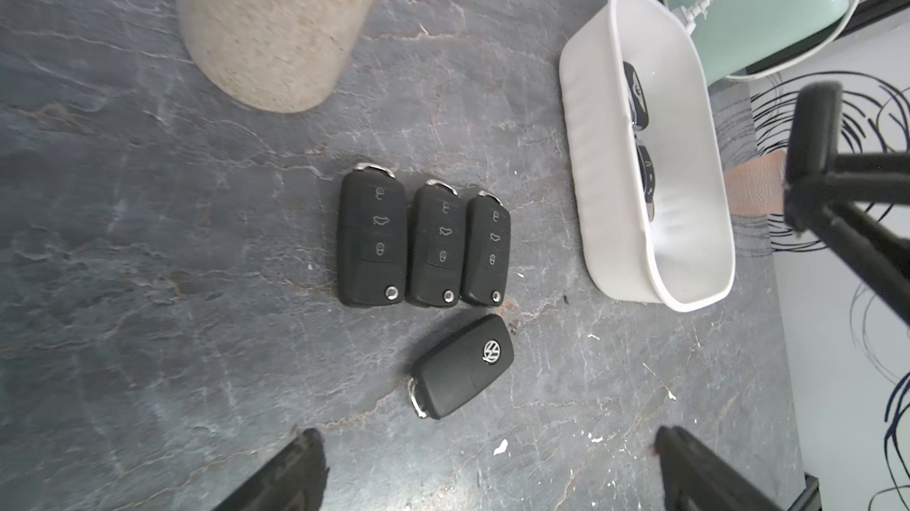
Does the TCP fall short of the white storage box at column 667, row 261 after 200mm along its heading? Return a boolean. True
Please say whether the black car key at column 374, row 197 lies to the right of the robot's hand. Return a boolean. False
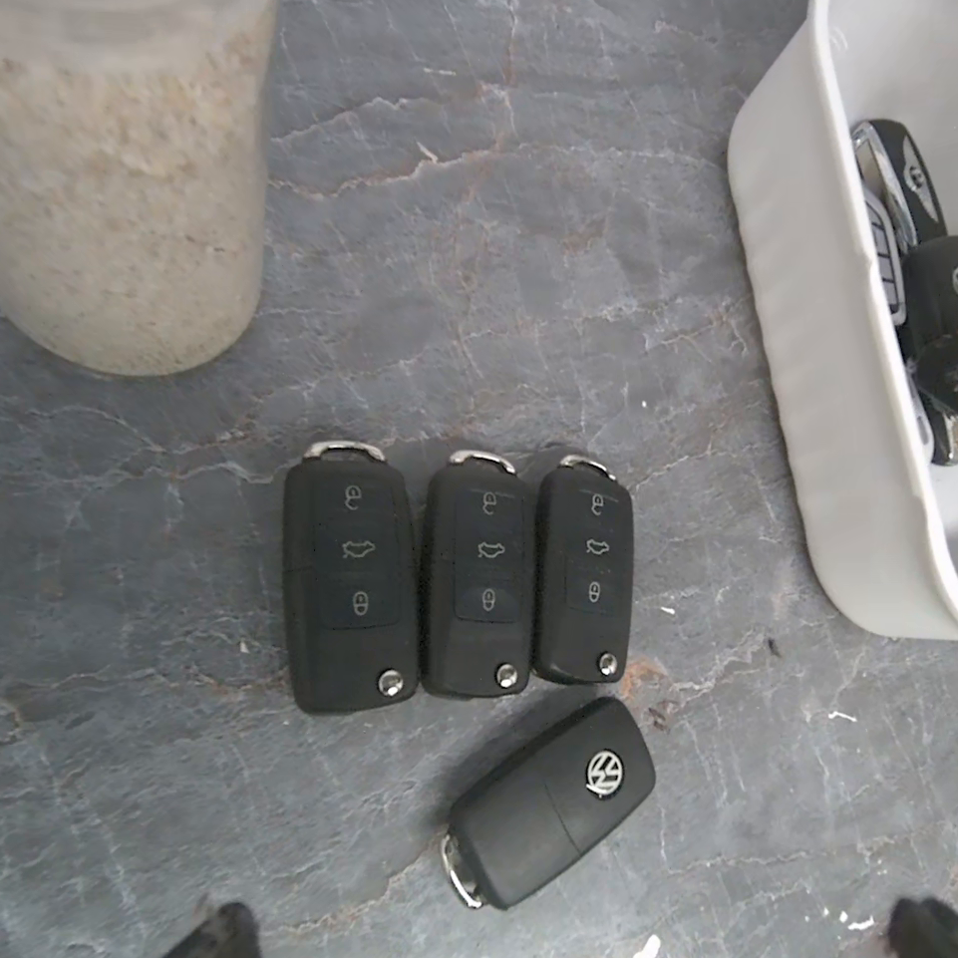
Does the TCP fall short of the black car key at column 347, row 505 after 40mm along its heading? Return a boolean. True
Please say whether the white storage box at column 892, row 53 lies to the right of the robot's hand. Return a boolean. True
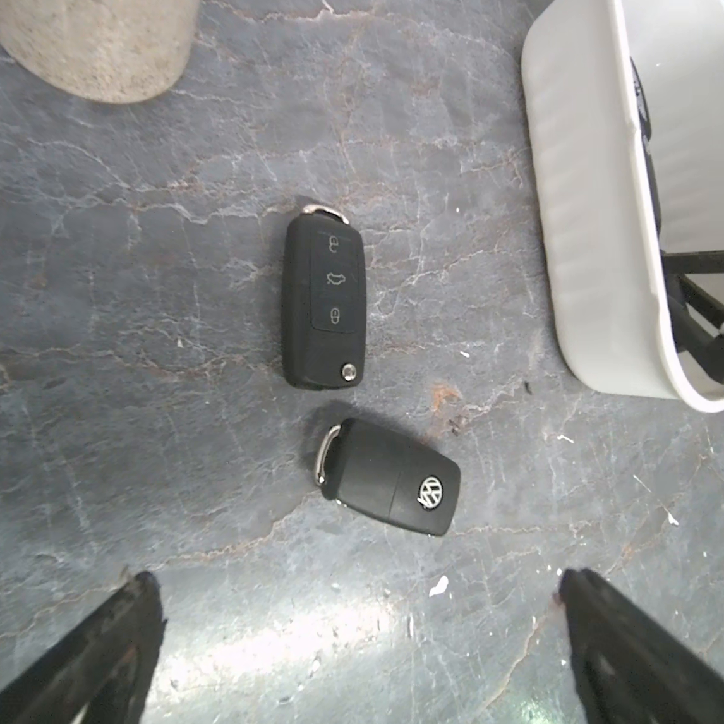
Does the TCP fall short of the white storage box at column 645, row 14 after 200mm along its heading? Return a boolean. True
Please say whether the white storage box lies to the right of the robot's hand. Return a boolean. True
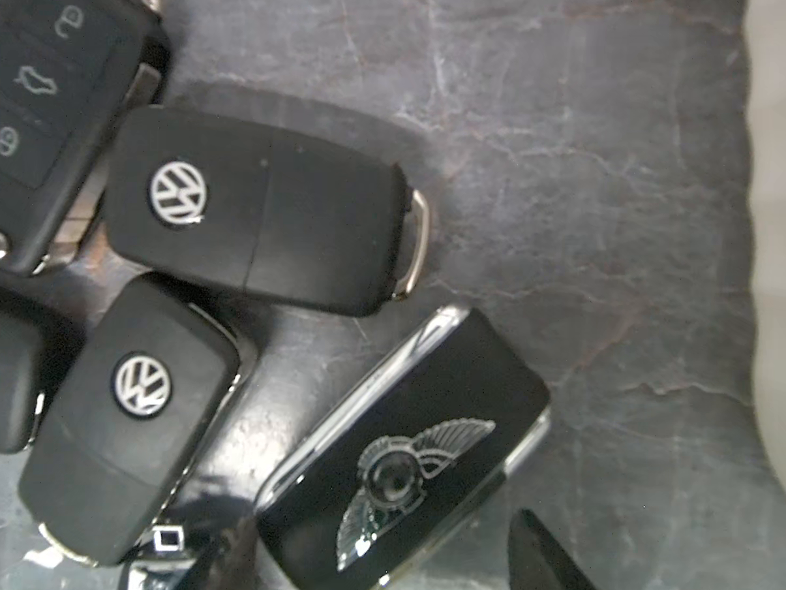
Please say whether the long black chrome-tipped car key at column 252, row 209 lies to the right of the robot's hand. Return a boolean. False
